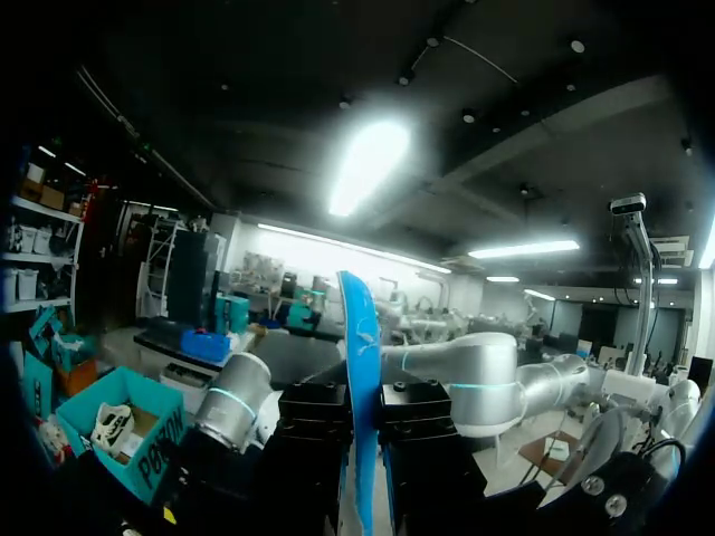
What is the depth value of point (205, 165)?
Roughly 3.46 meters
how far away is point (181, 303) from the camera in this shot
Roughly 1.39 meters
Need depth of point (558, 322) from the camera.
Roughly 5.21 meters
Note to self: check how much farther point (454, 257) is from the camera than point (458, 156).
Roughly 3.25 meters
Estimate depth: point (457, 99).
Roughly 1.68 meters
